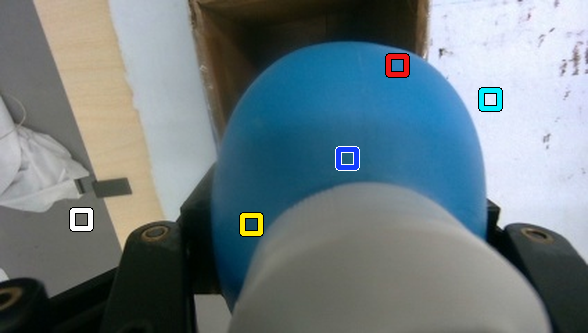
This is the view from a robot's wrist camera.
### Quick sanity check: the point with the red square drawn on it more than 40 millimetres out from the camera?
yes

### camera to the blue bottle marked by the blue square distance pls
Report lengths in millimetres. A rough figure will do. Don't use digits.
seventy-five millimetres

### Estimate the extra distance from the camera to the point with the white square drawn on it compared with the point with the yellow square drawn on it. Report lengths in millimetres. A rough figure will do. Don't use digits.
one thousand twenty-four millimetres

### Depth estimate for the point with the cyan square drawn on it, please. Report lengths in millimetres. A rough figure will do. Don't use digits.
two hundred ninety-three millimetres

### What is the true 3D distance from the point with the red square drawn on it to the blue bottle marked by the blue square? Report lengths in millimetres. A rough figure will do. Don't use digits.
thirty-three millimetres

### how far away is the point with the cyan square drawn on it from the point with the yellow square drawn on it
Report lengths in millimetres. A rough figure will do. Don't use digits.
three hundred five millimetres

